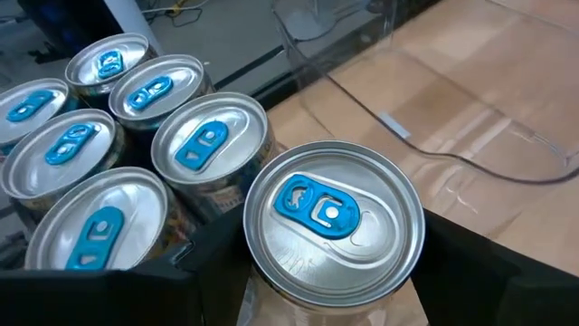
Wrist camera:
Could you estimate how far the blue-tabbed can at (333, 226) is from the camera? Give it in millimeters. Just the number.
83
Could you estimate how far the point at (282, 168) is from the camera? Give it in millimeters. Just the number.
94
Could you estimate how far the point at (357, 116) is from the camera? Give it in millimeters. Just the number.
307
